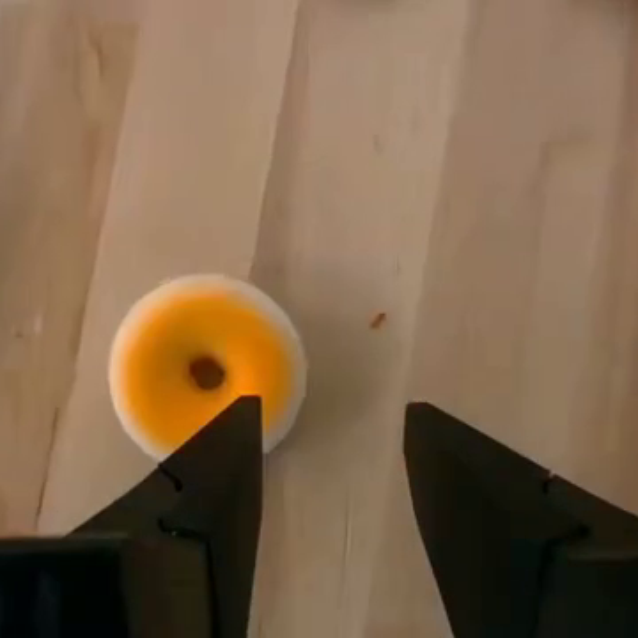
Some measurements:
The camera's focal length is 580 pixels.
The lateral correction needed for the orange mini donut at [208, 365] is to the left.
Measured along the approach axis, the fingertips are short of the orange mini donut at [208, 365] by 4.0cm.
